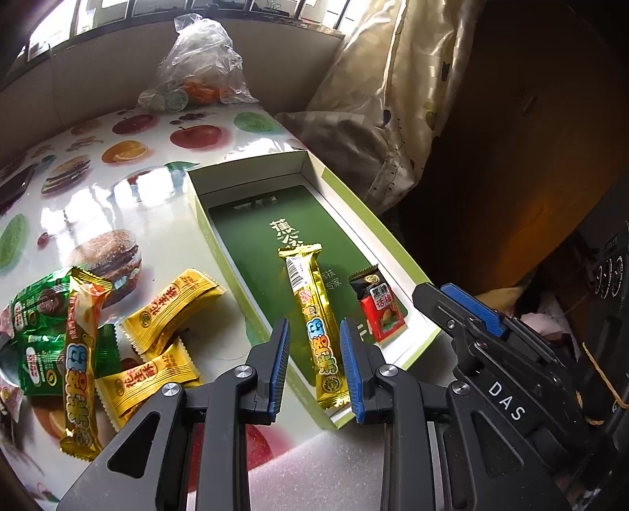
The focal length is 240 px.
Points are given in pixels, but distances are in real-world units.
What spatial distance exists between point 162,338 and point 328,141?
1.849ft

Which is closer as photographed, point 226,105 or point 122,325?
point 122,325

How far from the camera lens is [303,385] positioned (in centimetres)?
12.6

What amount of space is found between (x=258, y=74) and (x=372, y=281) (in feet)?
1.971

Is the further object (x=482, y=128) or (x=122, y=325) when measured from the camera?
(x=482, y=128)

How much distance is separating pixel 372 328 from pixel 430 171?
720 millimetres

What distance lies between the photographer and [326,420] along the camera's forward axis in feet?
0.402

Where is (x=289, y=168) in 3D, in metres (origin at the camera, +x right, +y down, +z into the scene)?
(-0.028, -0.115, 0.276)

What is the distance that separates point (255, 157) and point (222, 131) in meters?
0.152

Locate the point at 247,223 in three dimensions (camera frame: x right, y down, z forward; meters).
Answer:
(-0.062, -0.039, 0.223)

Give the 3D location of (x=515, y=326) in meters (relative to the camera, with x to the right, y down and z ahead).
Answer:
(0.142, 0.043, 0.120)

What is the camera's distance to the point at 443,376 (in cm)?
18.1

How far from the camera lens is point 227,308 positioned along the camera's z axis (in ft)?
0.573

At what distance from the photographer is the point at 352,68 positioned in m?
0.503

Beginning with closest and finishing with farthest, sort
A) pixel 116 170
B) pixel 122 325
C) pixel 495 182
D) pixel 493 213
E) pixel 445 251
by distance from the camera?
pixel 122 325
pixel 116 170
pixel 495 182
pixel 493 213
pixel 445 251

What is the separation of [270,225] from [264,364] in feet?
0.549

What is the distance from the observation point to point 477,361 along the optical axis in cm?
7.1

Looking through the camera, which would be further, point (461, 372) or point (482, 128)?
point (482, 128)

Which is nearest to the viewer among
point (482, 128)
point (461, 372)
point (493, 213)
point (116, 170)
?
point (461, 372)

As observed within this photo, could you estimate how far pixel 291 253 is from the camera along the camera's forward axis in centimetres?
20.3

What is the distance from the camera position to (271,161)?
0.252 m

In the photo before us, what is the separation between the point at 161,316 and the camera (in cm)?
13.7

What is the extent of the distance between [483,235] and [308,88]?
2.460 ft
